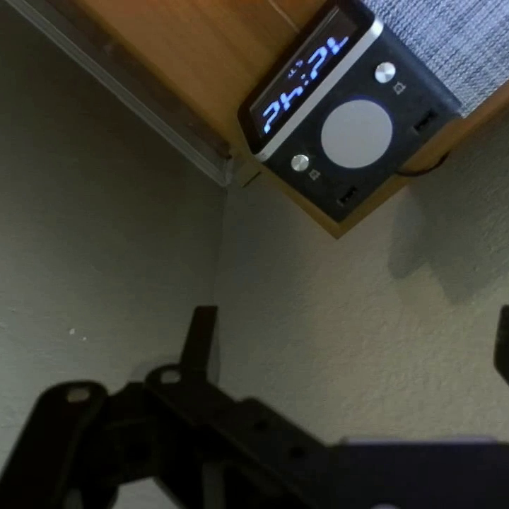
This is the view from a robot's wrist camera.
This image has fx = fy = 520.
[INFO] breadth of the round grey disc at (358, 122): 3.9cm
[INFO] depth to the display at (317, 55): 29.5cm
